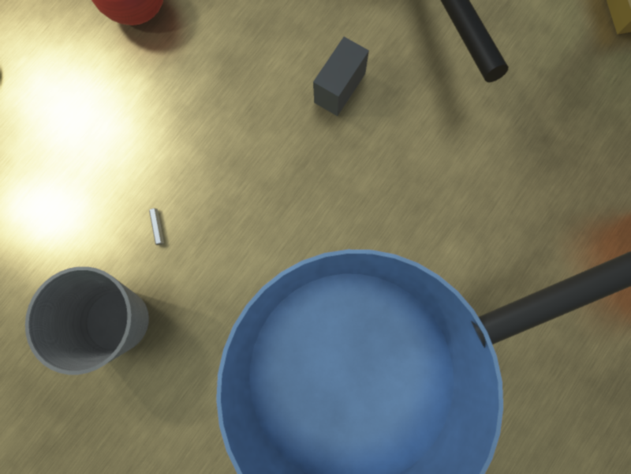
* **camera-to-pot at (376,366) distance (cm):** 45.2
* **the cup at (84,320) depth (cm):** 46.1
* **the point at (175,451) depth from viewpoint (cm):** 44.6
